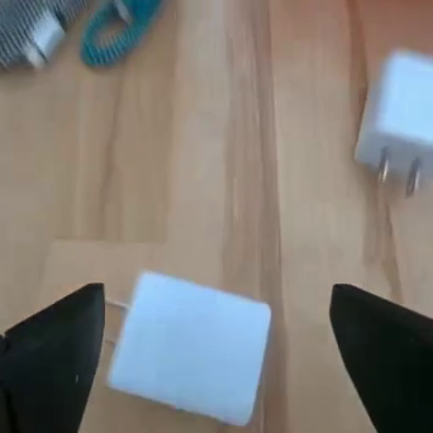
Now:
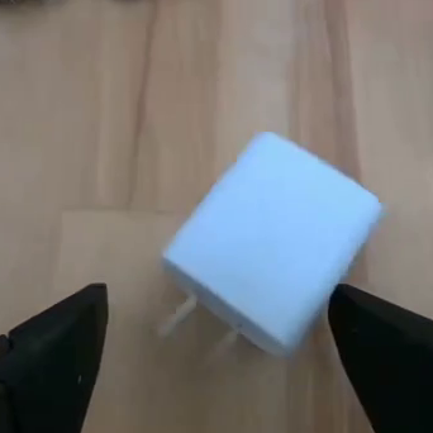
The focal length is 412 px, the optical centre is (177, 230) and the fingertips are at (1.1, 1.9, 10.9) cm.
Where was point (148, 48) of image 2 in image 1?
[116, 112]
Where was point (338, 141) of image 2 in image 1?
[264, 188]
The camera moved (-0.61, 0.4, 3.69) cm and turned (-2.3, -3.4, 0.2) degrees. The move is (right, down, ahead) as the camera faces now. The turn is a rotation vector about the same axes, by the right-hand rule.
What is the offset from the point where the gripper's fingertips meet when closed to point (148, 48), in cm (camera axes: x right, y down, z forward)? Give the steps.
In image 1: (116, 112)
Lens distortion: small
With the camera's turn undone = (116, 112) rotated by (2.3, 3.4, -0.2) degrees = (140, 95)
Parallax in y = 95 − 48 = 47 px
Pixels from centre = 95 − 230 = -135 px
Depth = (focal length × move down − pixels from centre × move ahead) ÷ parallax = (412 × 0.4 − (-135) × 3.69) ÷ 47 = (164.8 − (-498.15)) ÷ 47 = 662.95 ÷ 47 = 14.1 cm
Right of the camera = (x − centre x) × depth ÷ focal length = (148 − 177) × 14.1 ÷ 412 = -1.0 cm
Down from the camera = (y − centre y) × depth ÷ focal length = (48 − 230) × 14.1 ÷ 412 = -6.2 cm
From the fingertips = (right, down, depth) − fingertips = (-1.0, -6.2, 14.1) − (1.1, 1.9, 10.9) = (-2.1, -8.1, 3.2) cm
Between the fingers? no
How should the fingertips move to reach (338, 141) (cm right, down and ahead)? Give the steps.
In image 1: (264, 188)
Lens distortion: small
With the camera's turn undone = (264, 188) rotated by (2.3, 3.4, -0.2) degrees = (290, 170)
Parallax in x = 290 − 338 = -48 px
Pixels from centre = 290 − 177 = 113 px
Depth = (focal length × move right − pixels from centre × move ahead) ÷ parallax = (412 × (-0.61) − 113 × 3.69) ÷ (-48) = (-251.32 − 416.97) ÷ (-48) = -668.29 ÷ (-48) = 13.9 cm
Right of the camera = (x − centre x) × depth ÷ focal length = (338 − 177) × 13.9 ÷ 412 = 5.4 cm
Down from the camera = (y − centre y) × depth ÷ focal length = (141 − 230) × 13.9 ÷ 412 = -3.0 cm
From the fingertips = (right, down, depth) − fingertips = (5.4, -3.0, 13.9) − (1.1, 1.9, 10.9) = (4.3, -4.9, 3.0) cm
Between the fingers? no
